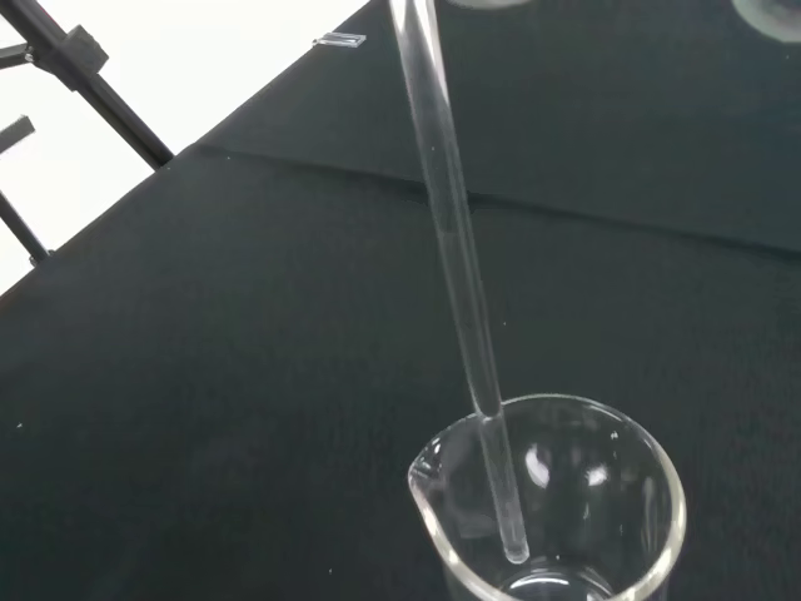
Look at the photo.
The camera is 27.1 cm above the tabletop.
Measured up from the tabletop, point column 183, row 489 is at 0.0 cm.
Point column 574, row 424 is 8.9 cm above the tabletop.
